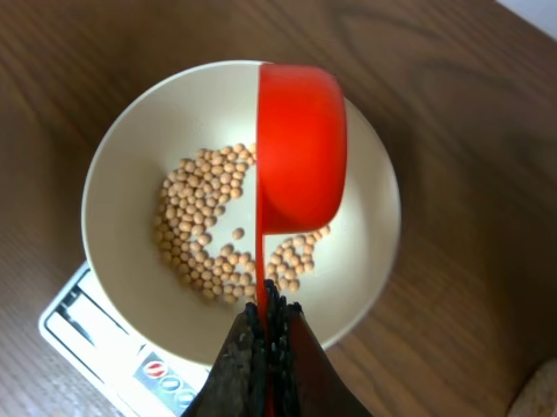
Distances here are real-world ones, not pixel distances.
Please give distance of point [295, 33] from point [187, 285].
0.24 m

Which would the camera see as farther away: point [224, 197] or point [368, 239]?
point [224, 197]

Which is the far one, point [548, 45] or point [480, 328]?
point [548, 45]

Point [295, 33] is how far from the camera?
0.33 m

